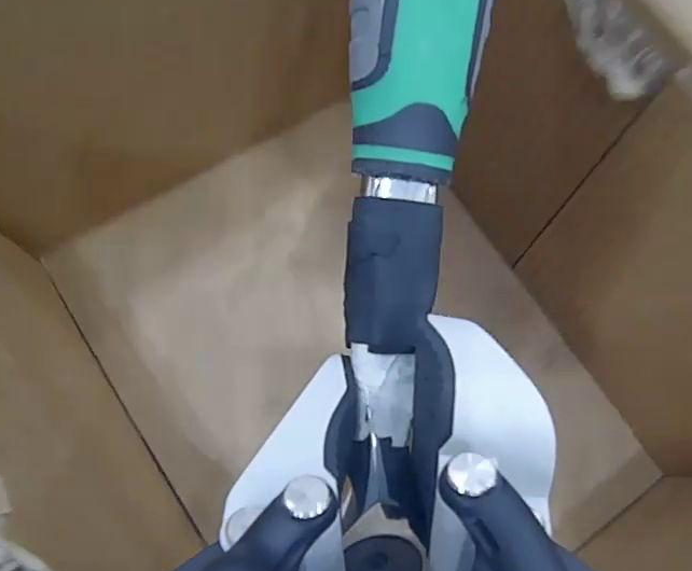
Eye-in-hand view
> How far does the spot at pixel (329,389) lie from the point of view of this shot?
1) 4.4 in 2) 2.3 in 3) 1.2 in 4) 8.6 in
1
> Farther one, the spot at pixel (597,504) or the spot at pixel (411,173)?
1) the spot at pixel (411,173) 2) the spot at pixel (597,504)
2
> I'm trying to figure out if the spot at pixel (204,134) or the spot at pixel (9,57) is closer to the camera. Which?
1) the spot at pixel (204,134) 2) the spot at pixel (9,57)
2
